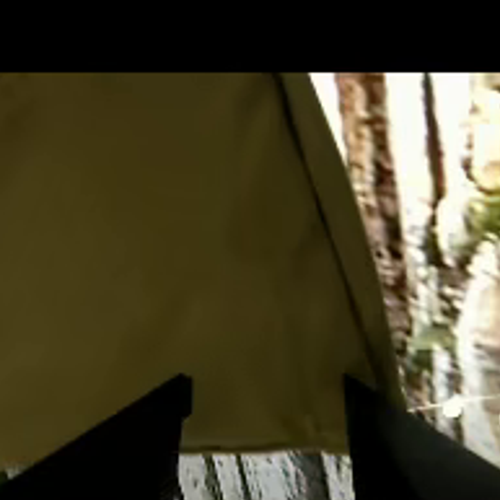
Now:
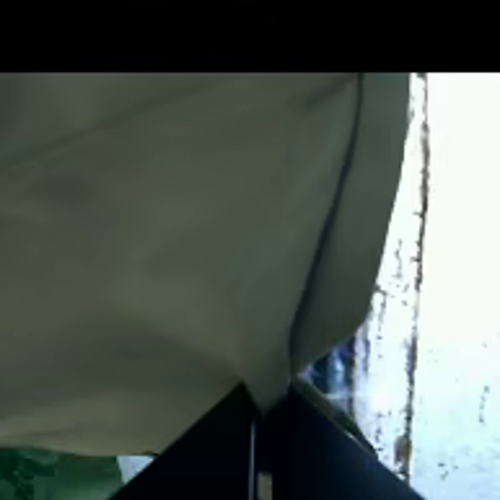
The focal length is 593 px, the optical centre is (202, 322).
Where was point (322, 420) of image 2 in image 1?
on the gripper
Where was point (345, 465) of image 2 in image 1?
on the gripper
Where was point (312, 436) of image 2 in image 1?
on the gripper
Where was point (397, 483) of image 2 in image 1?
on the gripper
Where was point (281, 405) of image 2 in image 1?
on the gripper
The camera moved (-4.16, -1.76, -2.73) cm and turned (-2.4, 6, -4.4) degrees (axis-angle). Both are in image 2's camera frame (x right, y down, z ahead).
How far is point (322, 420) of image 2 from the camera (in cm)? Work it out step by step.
Same point in image 1: it moves with the camera, so can't triangulate
Depth ≈ 13.5 cm
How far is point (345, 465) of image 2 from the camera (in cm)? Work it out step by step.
Same point in image 1: it moves with the camera, so can't triangulate
Depth ≈ 11.3 cm
